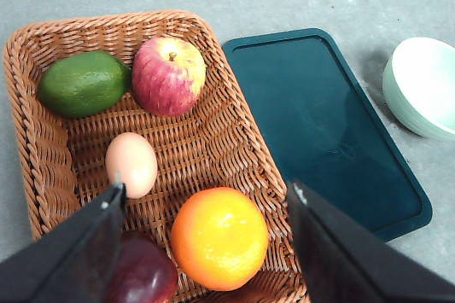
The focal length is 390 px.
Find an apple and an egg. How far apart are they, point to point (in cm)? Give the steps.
Apple: pixel (168, 75), depth ≈ 34.6 cm
Egg: pixel (132, 164), depth ≈ 32.7 cm
Offset across the image ≈ 8.1 cm
Depth offset = 34.6 - 32.7 = 1.9 cm
Total distance = √(offset across the image² + depth offset²) = √(8.1² + 1.9²) = 8.3 cm
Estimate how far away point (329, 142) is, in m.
0.441
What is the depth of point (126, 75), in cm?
37.3
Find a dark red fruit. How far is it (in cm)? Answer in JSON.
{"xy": [141, 281], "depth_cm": 26.6}
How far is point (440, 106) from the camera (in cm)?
52.2
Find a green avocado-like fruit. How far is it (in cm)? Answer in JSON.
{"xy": [84, 82], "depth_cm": 34.3}
